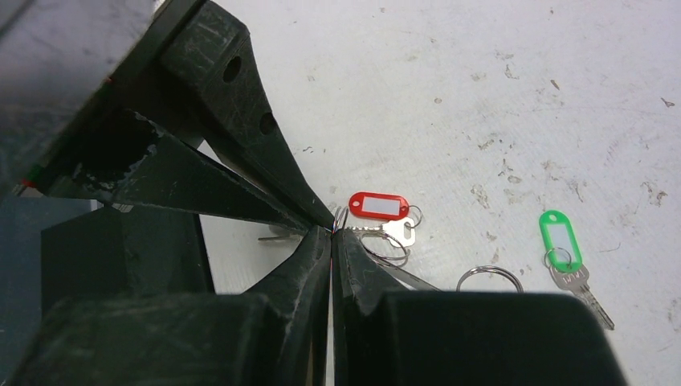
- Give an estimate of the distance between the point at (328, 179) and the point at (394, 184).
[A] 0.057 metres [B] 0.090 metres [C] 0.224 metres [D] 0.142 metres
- A
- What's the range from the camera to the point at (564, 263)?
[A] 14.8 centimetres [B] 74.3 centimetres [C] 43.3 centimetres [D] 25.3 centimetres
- D
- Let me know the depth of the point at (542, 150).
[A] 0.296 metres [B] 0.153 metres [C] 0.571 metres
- A
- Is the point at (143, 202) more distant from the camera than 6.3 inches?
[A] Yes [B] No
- B
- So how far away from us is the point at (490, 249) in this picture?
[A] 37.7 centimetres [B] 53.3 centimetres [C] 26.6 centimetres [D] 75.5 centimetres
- C
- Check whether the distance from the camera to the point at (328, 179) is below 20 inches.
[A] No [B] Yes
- B
